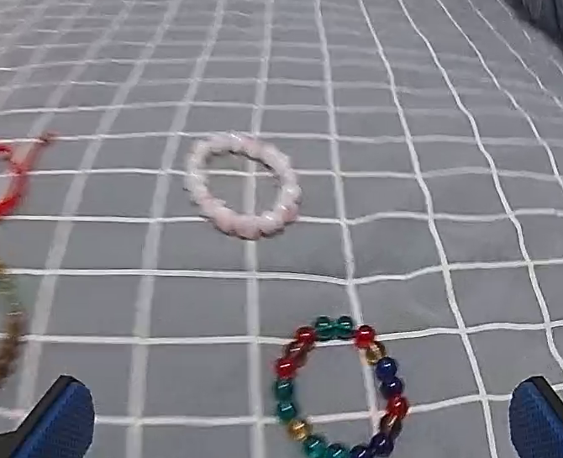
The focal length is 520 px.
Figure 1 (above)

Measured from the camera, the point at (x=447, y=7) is 539 mm away.
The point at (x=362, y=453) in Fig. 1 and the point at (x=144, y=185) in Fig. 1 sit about 183 mm from each other.
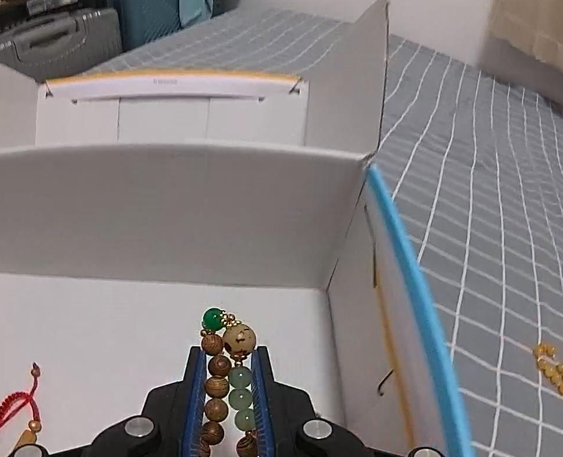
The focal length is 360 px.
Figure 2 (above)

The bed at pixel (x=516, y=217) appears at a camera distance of 436 mm.
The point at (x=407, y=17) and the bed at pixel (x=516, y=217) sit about 817 mm from each other.
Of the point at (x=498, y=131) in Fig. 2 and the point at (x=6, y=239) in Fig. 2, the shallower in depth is the point at (x=6, y=239) in Fig. 2.
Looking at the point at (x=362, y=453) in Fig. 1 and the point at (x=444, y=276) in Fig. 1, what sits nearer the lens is the point at (x=362, y=453) in Fig. 1.
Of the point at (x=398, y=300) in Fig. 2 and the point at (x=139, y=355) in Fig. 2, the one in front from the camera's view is the point at (x=398, y=300) in Fig. 2.
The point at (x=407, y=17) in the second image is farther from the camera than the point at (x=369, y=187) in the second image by 744 mm.
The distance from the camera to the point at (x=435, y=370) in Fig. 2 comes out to 116 mm.
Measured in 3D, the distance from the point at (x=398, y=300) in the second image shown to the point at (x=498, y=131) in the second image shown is 745 mm.
